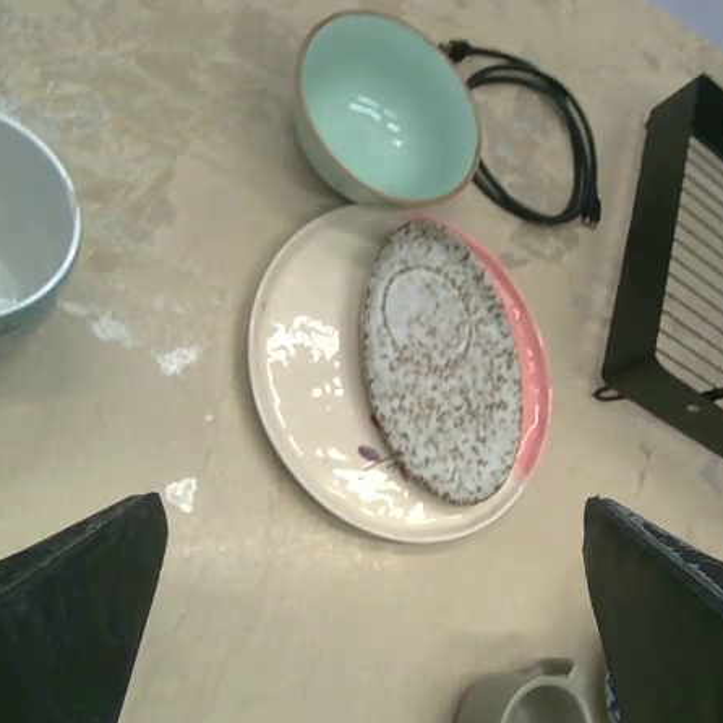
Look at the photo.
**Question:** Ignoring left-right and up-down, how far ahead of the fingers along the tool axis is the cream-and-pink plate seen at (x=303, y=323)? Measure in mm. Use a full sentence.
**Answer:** The axial distance from the jaws to the cream-and-pink plate is 214 mm.

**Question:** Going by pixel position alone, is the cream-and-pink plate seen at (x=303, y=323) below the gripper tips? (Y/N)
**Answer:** N.

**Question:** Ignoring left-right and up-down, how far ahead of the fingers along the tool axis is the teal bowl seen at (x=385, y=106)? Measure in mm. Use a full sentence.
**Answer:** The axial distance from the jaws to the teal bowl is 338 mm.

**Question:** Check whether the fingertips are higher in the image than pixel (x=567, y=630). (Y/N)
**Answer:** Y.

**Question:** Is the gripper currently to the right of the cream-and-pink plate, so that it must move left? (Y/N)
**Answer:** Y

